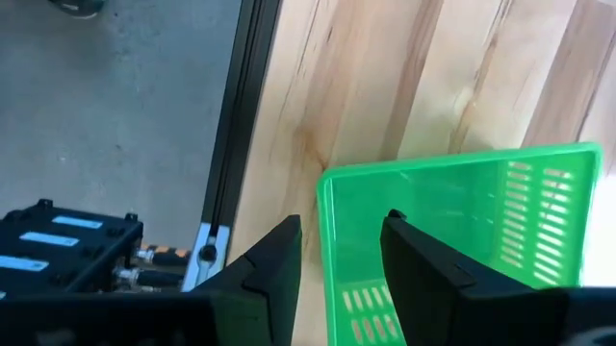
Exercise: find the lateral displacement from the fingertips to the green basket at 499,202. Answer in mm.

126 mm to the right

In the direction the gripper is pointing, how far off is the green basket at 499,202 in mm?

111 mm

